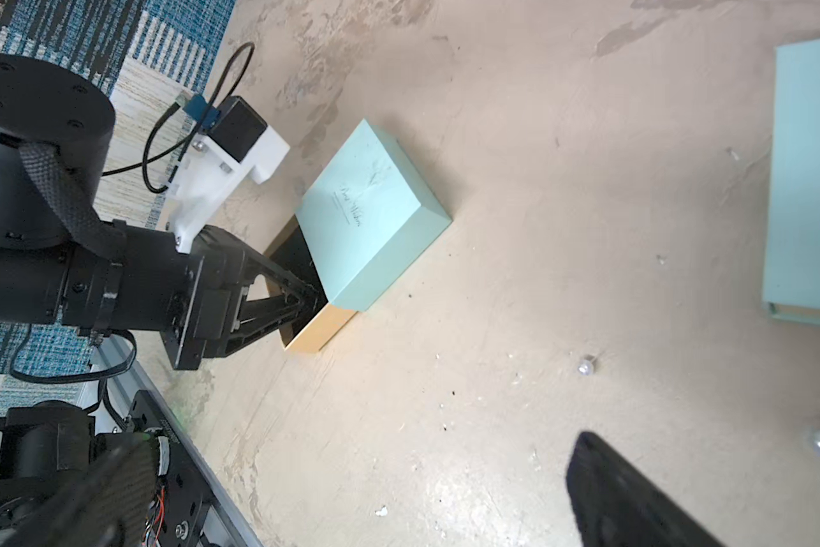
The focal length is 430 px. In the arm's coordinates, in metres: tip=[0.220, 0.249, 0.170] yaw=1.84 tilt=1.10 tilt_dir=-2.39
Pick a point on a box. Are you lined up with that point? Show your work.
Box: at (370, 212)
Where the gripper would land if it went straight down: (587, 453)
Offset right in the image ≈ -0.101 m
Offset up in the image ≈ 0.137 m
Image right, in the arm's axes = (cos(yaw), sin(yaw)) = (cos(1.84), sin(1.84)) = (-0.266, 0.964)
Image up, in the arm's axes = (-sin(yaw), cos(yaw)) = (-0.964, -0.266)
Move = offset right * image right + offset up * image up = -0.101 * (-0.266, 0.964) + 0.137 * (-0.964, -0.266) = (-0.105, -0.134) m
Target = tip + move = (0.220, 0.249) + (-0.105, -0.134) = (0.115, 0.115) m
Distance to move = sqrt((-0.105)^2 + (-0.134)^2) = 0.170 m
Lined up (within 0.02 m)? 0.170 >= 0.02, so no
